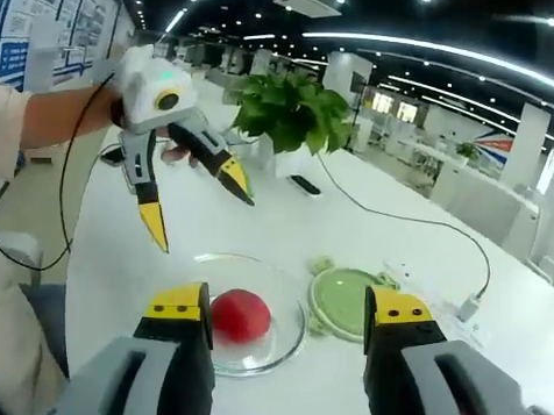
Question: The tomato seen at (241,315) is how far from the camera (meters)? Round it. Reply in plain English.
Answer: The z-distance from the camera to the tomato seen at (241,315) is 0.23 m.

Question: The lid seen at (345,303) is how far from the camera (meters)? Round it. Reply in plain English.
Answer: The z-distance from the camera to the lid seen at (345,303) is 0.35 m.

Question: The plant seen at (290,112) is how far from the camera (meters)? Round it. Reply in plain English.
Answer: The z-distance from the camera to the plant seen at (290,112) is 0.62 m.

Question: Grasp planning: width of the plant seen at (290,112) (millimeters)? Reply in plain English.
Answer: In reality, the plant seen at (290,112) is 303 mm wide.

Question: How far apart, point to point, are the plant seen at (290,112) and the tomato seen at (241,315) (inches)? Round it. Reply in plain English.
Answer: From the plant seen at (290,112) to the tomato seen at (241,315) it is 20 in.

